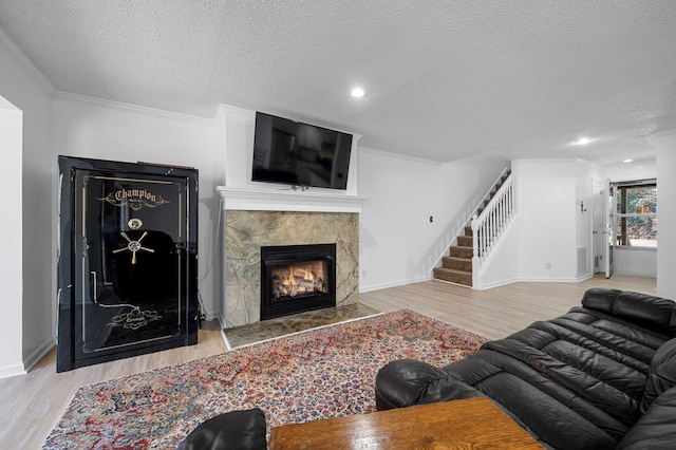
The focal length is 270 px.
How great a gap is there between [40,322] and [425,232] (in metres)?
5.29

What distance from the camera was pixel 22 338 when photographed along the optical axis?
7.02 feet

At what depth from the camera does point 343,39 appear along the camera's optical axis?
74.5 inches

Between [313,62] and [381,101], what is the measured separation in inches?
37.1

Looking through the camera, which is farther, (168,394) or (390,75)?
(390,75)

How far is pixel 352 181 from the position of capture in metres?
3.91

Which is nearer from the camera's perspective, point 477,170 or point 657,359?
point 657,359

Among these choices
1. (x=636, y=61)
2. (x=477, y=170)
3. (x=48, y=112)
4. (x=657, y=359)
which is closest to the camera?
(x=657, y=359)

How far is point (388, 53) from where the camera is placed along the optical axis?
6.70 ft

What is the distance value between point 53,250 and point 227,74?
236 cm

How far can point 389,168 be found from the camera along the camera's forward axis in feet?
16.0

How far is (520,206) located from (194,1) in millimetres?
5990

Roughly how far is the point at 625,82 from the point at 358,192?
10.3 ft

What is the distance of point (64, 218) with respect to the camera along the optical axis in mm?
2182

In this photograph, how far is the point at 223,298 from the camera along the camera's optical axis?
3176 millimetres

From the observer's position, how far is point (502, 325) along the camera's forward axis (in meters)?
3.03

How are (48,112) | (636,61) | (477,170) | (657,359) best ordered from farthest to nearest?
(477,170) > (48,112) > (636,61) > (657,359)

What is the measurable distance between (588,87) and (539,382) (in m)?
2.79

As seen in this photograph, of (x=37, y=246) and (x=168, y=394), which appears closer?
(x=168, y=394)

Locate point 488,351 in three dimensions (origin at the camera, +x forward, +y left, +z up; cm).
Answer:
(162, -89, -75)

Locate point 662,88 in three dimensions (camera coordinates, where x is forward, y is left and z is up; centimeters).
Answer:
(263, -311, 131)

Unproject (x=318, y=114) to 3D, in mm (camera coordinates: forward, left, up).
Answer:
(3191, 227, 1282)

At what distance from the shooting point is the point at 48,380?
80.3 inches
